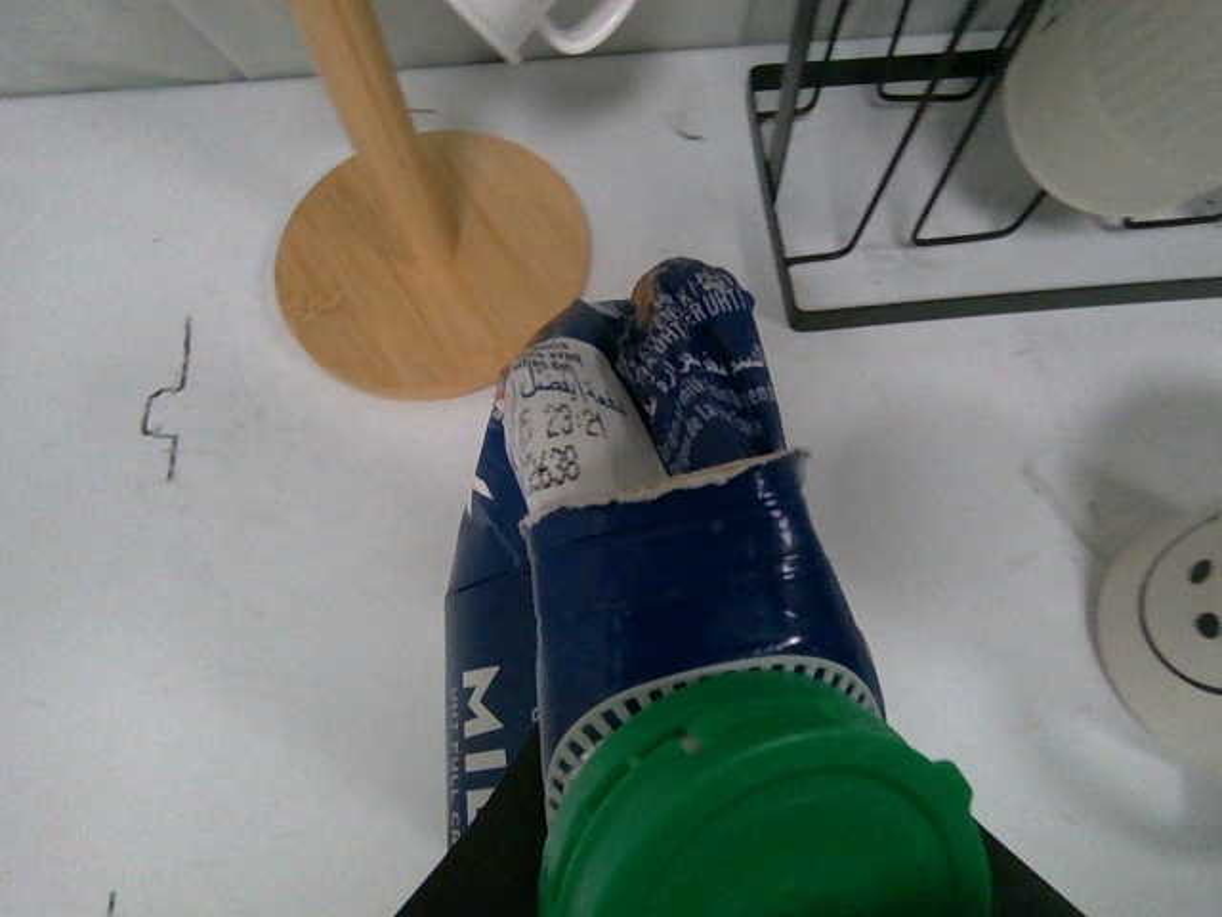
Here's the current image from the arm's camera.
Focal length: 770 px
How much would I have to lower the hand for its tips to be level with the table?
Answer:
16.4 cm
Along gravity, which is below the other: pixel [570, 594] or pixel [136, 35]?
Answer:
pixel [136, 35]
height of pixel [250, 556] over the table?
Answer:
0.0 cm
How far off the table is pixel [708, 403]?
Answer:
20.5 cm
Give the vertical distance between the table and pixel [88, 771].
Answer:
0.0 cm
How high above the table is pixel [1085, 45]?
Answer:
11.1 cm
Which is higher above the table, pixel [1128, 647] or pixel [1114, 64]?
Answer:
pixel [1114, 64]
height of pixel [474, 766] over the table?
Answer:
13.1 cm
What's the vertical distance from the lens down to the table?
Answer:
26.7 cm
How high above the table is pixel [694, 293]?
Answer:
20.2 cm
